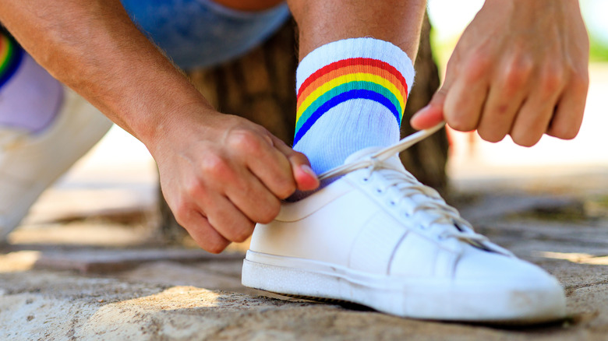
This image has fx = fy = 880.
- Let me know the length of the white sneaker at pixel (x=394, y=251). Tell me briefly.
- Roughly 24.9 centimetres.
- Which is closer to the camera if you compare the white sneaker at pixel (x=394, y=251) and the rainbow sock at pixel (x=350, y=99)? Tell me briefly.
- The white sneaker, I think.
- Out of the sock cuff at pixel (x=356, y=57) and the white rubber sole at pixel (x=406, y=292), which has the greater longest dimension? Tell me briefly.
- Looks like the white rubber sole.
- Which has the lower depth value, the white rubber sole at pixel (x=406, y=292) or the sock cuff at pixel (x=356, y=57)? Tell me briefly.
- The white rubber sole, I think.
